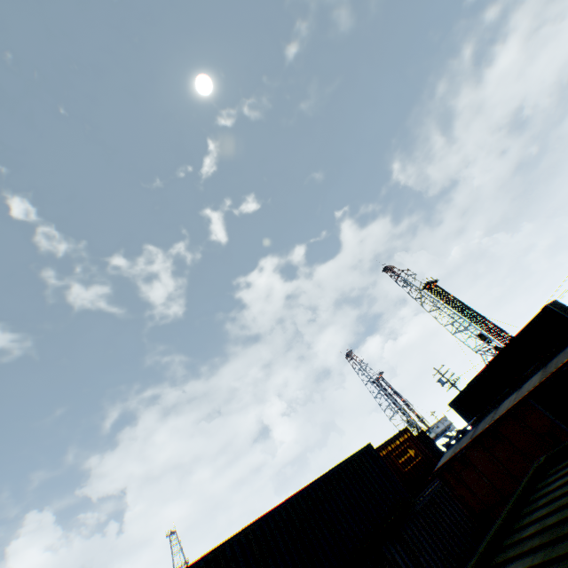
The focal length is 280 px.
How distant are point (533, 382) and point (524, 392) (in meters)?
0.44

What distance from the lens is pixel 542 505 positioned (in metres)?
3.26

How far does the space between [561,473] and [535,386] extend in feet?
20.3

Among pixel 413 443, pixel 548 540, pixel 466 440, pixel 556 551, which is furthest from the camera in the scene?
pixel 413 443

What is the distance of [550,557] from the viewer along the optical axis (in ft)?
7.53

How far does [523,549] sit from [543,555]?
427mm

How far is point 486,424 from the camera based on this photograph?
966 cm

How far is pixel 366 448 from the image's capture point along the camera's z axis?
14.5m

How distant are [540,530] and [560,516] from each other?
25 centimetres

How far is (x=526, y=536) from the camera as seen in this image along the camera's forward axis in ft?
9.57

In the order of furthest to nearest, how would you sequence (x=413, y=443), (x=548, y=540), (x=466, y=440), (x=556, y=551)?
(x=413, y=443)
(x=466, y=440)
(x=548, y=540)
(x=556, y=551)

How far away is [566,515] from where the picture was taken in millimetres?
2654

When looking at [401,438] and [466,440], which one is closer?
[466,440]

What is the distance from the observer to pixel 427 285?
58625 millimetres

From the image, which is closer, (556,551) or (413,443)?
(556,551)

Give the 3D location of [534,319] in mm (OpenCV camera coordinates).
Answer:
(18277, 2620, 20703)

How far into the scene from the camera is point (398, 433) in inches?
739

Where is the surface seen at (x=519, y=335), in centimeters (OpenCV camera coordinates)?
(1789, 394, 2156)

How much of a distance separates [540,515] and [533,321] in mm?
23563

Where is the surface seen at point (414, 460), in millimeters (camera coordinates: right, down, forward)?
(8026, 10875, 17531)

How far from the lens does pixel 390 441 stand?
59.4 feet

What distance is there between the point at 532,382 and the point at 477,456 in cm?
328
